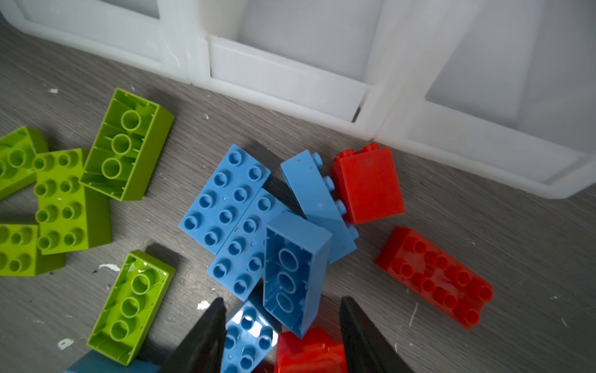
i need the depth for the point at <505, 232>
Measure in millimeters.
155
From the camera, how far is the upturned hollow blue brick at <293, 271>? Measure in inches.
4.4
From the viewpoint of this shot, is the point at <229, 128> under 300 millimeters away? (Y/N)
Y
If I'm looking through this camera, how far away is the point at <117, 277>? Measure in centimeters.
14.0
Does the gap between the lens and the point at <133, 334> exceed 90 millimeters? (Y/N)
Y
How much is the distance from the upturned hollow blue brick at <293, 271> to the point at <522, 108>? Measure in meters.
0.201
